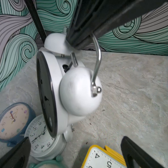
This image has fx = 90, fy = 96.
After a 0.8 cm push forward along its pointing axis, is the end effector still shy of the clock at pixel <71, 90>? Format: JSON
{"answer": true}

